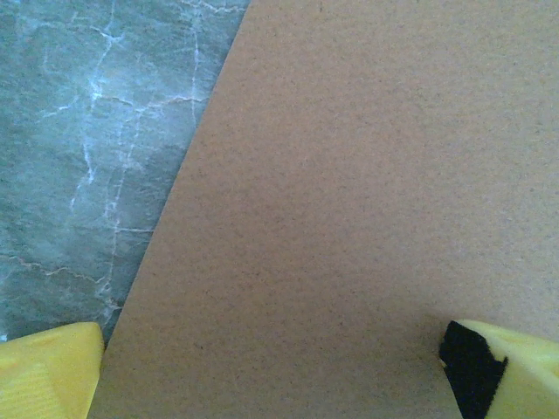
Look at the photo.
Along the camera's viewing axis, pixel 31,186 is 8.7 cm out.
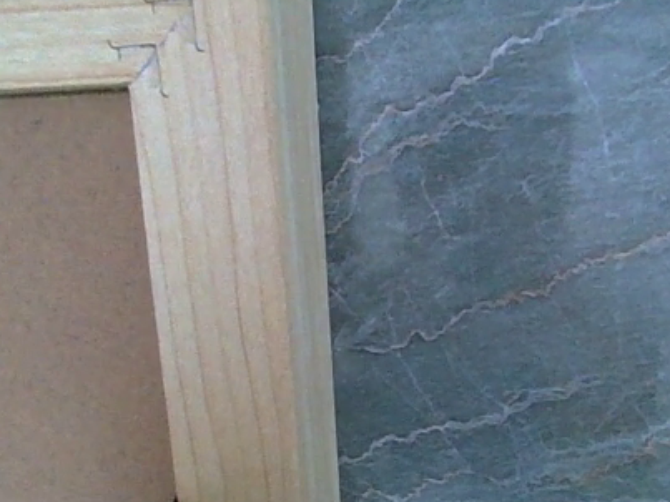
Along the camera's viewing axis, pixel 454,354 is 10.7 cm out.
